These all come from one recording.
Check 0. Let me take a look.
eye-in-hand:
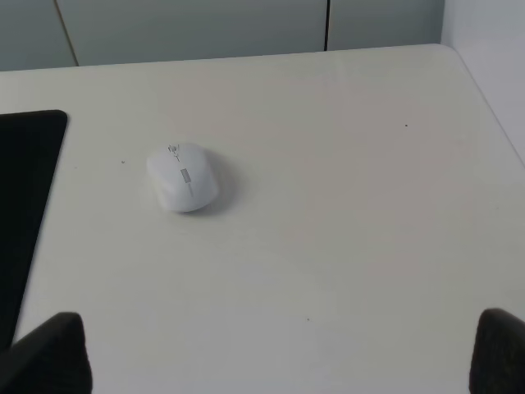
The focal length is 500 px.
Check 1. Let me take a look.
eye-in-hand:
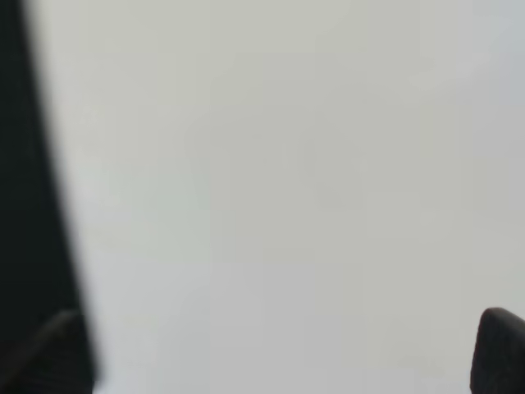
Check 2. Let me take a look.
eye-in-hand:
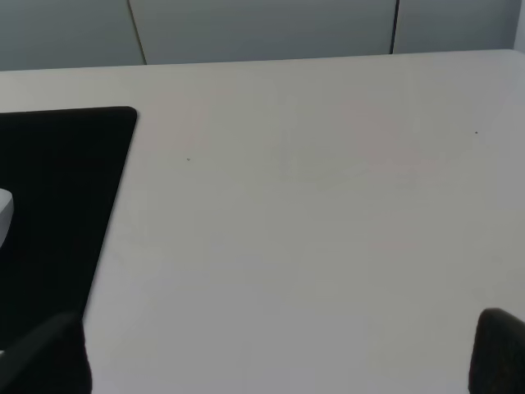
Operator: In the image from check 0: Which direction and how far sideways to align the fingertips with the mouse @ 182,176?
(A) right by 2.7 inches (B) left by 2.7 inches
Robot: (B)
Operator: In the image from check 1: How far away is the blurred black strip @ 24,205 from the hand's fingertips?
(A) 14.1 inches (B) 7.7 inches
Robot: (B)
